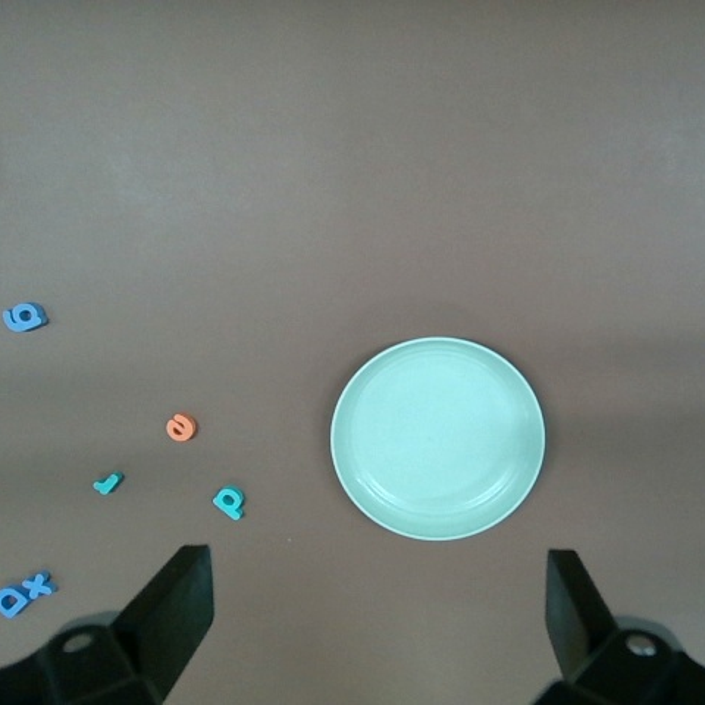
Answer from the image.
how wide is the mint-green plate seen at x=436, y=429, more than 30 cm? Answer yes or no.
No.
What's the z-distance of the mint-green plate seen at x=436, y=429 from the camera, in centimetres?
54.7 cm, roughly.
